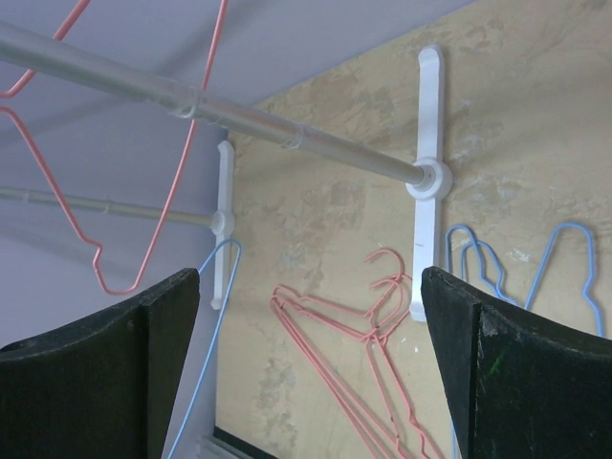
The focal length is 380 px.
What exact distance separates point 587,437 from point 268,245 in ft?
2.287

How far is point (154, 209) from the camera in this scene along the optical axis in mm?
726

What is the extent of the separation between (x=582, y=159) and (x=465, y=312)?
1.312 feet

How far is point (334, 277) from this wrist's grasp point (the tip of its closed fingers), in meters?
0.480

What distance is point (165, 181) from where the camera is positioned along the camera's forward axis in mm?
815

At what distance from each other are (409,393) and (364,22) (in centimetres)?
54.2

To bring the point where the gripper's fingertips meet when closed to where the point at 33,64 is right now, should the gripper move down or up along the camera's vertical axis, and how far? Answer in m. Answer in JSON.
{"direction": "up", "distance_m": 0.109}

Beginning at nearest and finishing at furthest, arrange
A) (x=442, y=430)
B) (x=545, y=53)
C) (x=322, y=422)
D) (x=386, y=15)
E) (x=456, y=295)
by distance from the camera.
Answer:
1. (x=456, y=295)
2. (x=545, y=53)
3. (x=442, y=430)
4. (x=386, y=15)
5. (x=322, y=422)

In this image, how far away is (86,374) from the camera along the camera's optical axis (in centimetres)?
7.6

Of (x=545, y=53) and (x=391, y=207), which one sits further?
(x=391, y=207)

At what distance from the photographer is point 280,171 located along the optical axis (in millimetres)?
743

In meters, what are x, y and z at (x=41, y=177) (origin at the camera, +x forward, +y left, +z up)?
(0.654, 0.477, 0.101)

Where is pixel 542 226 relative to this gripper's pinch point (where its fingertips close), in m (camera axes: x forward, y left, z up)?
(0.272, -0.263, 0.025)

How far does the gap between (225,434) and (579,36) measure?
89.3 cm

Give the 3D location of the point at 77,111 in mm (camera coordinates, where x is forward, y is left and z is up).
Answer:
(700, 442, 232)

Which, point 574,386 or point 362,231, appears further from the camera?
point 362,231

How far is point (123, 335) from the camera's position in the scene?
90mm

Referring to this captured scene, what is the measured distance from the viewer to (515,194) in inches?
17.51

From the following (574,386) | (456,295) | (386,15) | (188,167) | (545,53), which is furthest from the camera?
(188,167)

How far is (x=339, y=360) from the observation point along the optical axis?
60.1cm

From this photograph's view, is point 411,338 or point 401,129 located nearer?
point 411,338

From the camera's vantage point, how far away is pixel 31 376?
0.061 meters

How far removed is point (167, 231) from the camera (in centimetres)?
81.2

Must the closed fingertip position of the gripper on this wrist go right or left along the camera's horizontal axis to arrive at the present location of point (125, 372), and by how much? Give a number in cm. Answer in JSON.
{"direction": "left", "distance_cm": 4.5}

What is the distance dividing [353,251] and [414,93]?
25.5 cm

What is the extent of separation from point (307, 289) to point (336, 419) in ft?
0.705

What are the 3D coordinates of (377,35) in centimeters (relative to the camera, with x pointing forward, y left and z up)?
(58.5, -10.2, 31.2)
